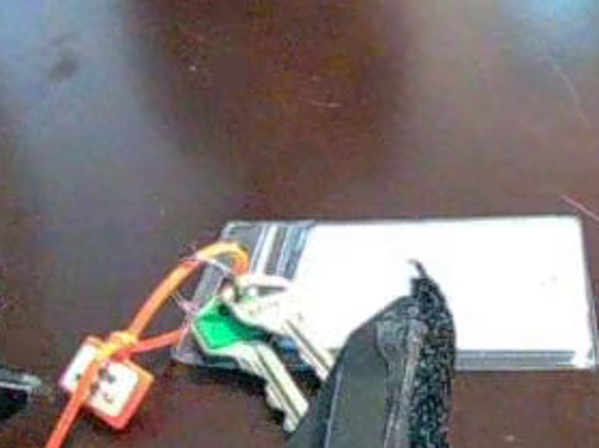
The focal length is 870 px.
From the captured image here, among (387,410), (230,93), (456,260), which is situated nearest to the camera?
(387,410)

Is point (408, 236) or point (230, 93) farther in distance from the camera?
point (230, 93)

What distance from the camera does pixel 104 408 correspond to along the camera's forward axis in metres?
0.21

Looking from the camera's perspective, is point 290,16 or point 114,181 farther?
point 290,16

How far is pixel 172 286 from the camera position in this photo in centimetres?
24.1

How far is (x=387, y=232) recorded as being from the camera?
250 millimetres

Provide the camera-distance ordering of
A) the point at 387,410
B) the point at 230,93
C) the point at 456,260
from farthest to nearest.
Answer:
the point at 230,93 → the point at 456,260 → the point at 387,410

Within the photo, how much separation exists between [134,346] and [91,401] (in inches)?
0.70

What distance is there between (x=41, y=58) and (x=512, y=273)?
247mm

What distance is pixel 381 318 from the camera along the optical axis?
96 millimetres

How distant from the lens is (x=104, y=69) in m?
0.38

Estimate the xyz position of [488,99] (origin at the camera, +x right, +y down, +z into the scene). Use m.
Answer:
(0.070, -0.046, 0.314)

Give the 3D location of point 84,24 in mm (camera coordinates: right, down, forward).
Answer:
(-95, -91, 418)

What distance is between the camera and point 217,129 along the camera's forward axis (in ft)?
1.06

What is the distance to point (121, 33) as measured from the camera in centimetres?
40.7

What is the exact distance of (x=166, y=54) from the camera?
15.06 inches

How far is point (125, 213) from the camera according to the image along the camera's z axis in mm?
279

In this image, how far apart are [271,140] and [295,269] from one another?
0.08 meters

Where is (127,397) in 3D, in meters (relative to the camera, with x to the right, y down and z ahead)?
(-0.038, 0.040, 0.211)

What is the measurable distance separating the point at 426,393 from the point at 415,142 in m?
0.22

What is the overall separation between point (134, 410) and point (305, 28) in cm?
21.8

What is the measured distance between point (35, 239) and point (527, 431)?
16.0 cm

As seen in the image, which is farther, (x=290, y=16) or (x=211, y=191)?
(x=290, y=16)
